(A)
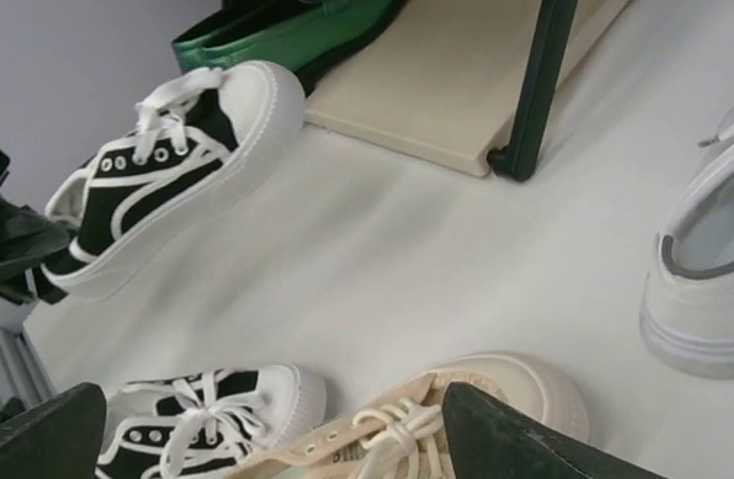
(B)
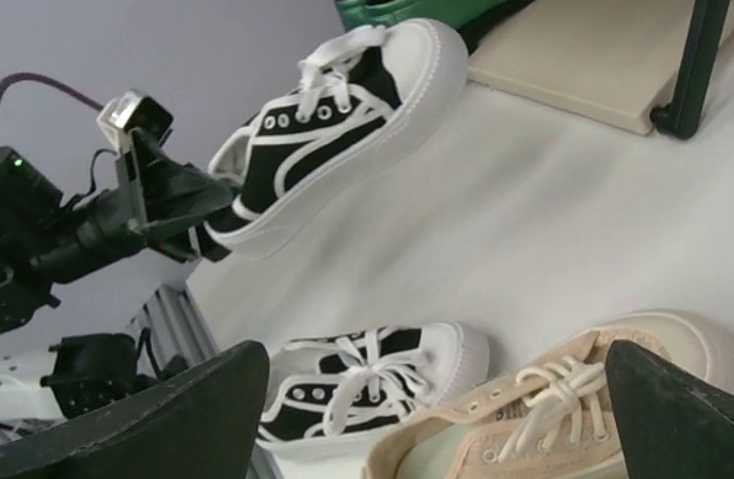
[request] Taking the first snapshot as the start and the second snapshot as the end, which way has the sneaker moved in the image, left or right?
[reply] right
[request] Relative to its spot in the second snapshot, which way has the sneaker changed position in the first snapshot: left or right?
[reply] left
